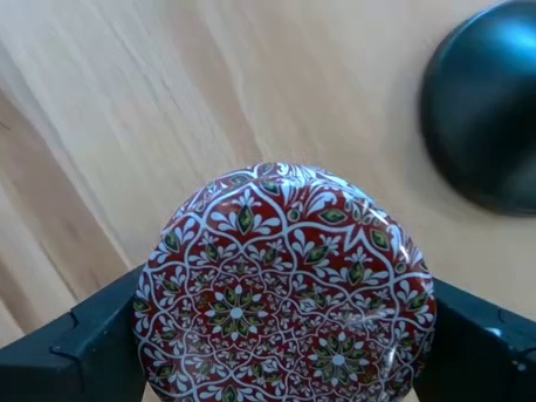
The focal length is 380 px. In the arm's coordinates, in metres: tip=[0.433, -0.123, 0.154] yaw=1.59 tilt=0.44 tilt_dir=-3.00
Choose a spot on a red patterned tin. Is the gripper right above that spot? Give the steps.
Red patterned tin: pixel (284, 297)
Spot straight below the gripper: (279, 276)
Offset right in the picture ≈ -0.001 m
Offset up in the picture ≈ 0.000 m
Picture right, in the arm's axes = (cos(yaw), sin(yaw)) = (cos(1.59), sin(1.59)) = (-0.019, 1.000)
Picture up, in the arm's axes = (-sin(yaw), cos(yaw)) = (-1.000, -0.019)
Move = offset right * picture right + offset up * picture up = -0.001 * (-0.019, 1.000) + 0.000 * (-1.000, -0.019) = (0.000, -0.001) m
Goal = tip + move = (0.433, -0.123) + (0.000, -0.001) = (0.433, -0.124) m
Distance to move = sqrt(0.000^2 + (-0.001)^2) = 0.001 m
Lined up (within 0.02 m)? 0.001 < 0.02, so yes
